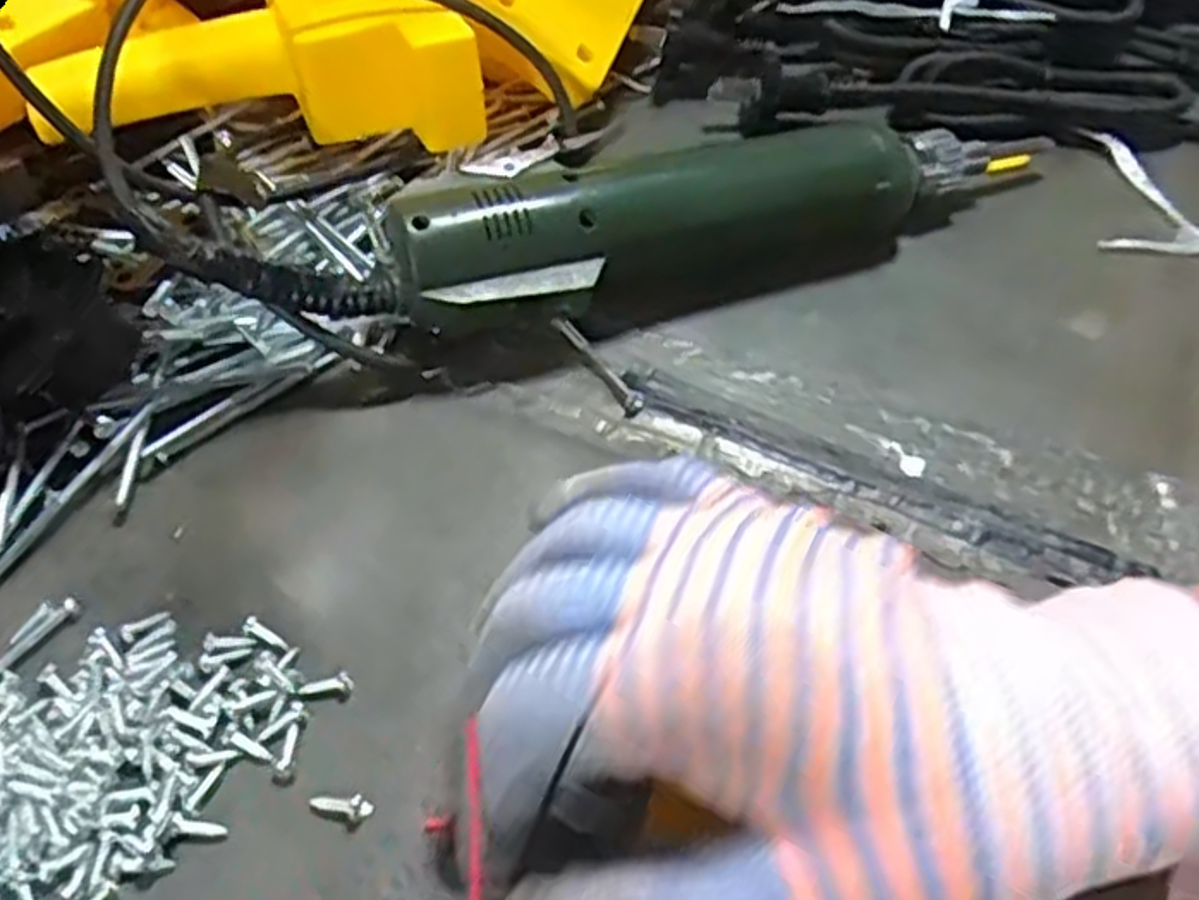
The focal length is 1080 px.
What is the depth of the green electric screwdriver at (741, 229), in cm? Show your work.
Opposite edges: (392, 266), (1029, 172)
True span parallel to the image plane ≈ 22.3 cm
Span in pixels = √((1029 - 392)² + (266 - 172)²) = 644 px
Distance = focal length × true span / span in pixels = 1080 × 22.3 / 644 = 37.4 cm
